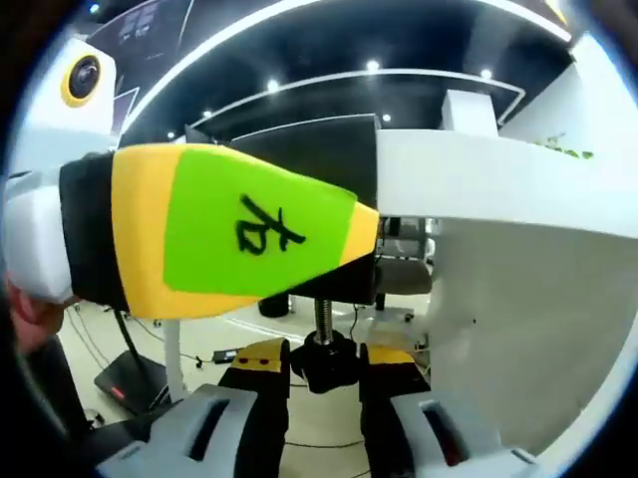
Please compare the spot at (421, 91) and the black knob seen at (324, 363) and say which is nearer to the camera. The black knob seen at (324, 363).
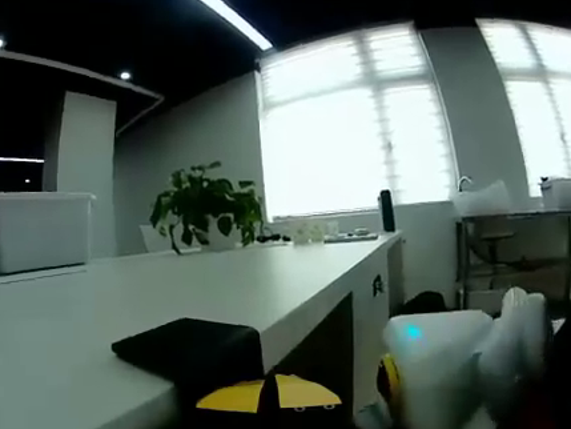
Please compare the spot at (265, 13) and the fixture seen at (190, 347) and say which is nearer to the camera. The fixture seen at (190, 347).
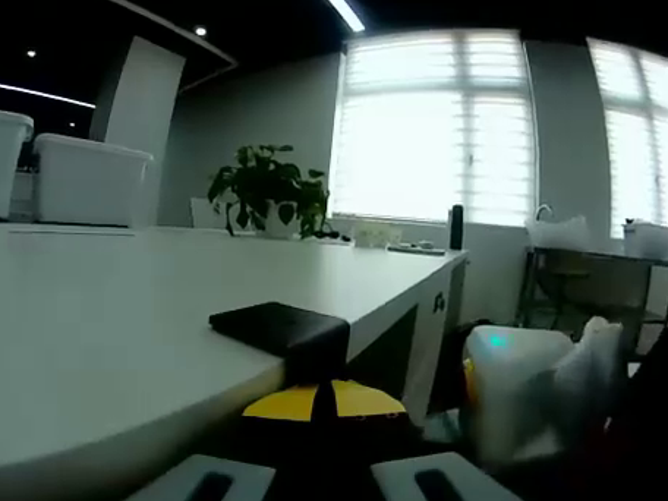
Please compare the black clamp fixture seen at (279, 327) and the spot at (561, 85) and say which is nearer to the camera. The black clamp fixture seen at (279, 327).
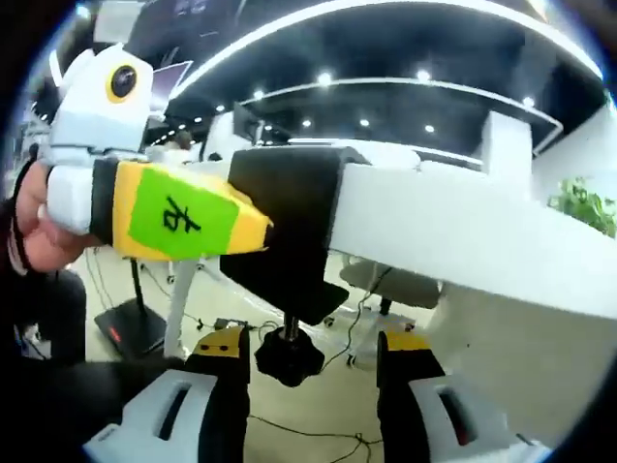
Please compare the spot at (210, 311) and the spot at (341, 361) and say which is nearer to the camera. The spot at (341, 361).
